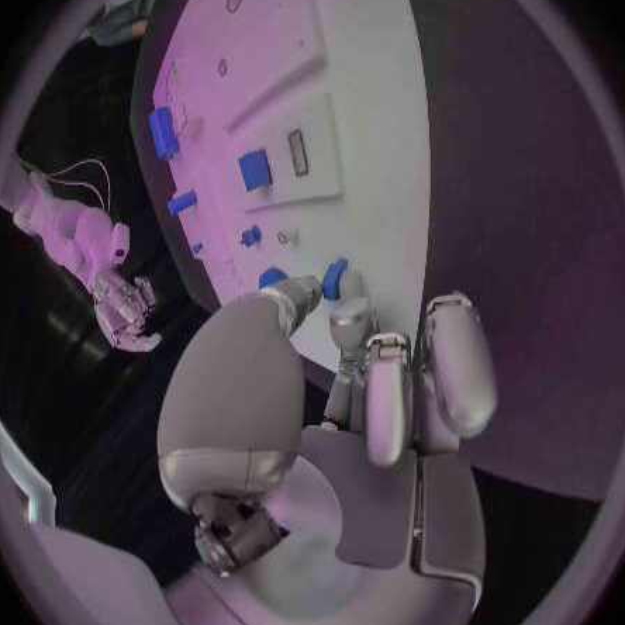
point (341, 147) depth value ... 99 mm
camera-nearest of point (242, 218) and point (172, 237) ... point (242, 218)
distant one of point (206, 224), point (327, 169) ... point (206, 224)
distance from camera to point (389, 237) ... 112 mm
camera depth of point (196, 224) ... 259 mm
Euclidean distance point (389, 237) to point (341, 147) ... 54 mm
